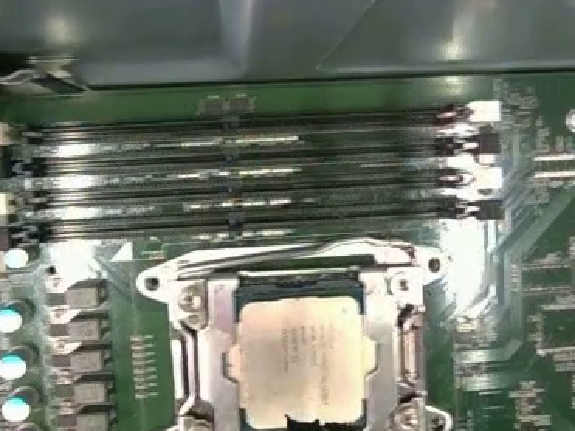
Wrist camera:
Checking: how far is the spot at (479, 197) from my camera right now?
198 mm
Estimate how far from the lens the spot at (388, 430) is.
208 mm
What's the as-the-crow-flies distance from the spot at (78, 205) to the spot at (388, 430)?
127 mm
